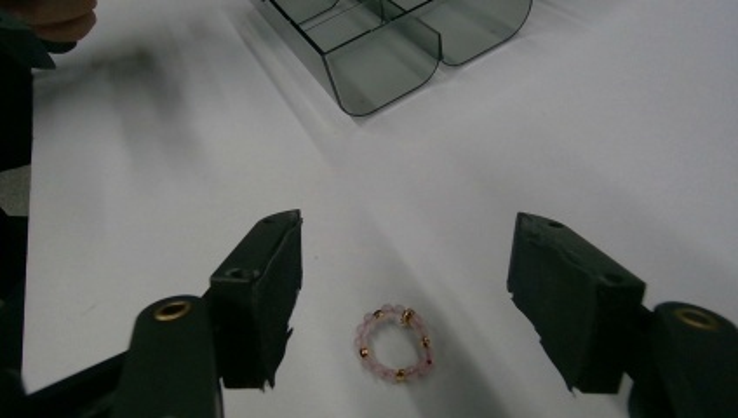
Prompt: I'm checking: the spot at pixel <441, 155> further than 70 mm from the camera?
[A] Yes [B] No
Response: A

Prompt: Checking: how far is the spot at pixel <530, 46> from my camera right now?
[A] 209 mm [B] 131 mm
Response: A

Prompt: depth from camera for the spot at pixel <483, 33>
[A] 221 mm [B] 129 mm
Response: A

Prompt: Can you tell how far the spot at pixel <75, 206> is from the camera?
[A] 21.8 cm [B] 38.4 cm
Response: A

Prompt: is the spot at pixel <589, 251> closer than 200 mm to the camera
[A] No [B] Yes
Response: B

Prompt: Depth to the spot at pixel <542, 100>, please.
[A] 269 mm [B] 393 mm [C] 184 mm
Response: C

